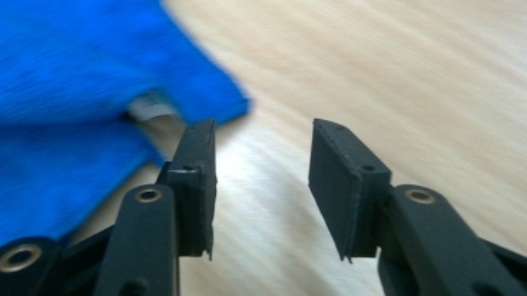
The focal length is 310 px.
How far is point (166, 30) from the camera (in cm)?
16.8
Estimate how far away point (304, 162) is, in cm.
13.8
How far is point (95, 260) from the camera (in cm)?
6.4
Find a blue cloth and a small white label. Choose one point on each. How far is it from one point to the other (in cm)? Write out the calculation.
Blue cloth: at (23, 12), depth ≈ 17.3 cm
Small white label: at (149, 106), depth ≈ 14.3 cm
Offset across the image ≈ 9.7 cm
Depth offset = 17.3 − 14.3 = 3.0 cm
Total distance = √(offset across the image² + depth offset²) = √(9.7² + 3.0²) = 10.2 cm
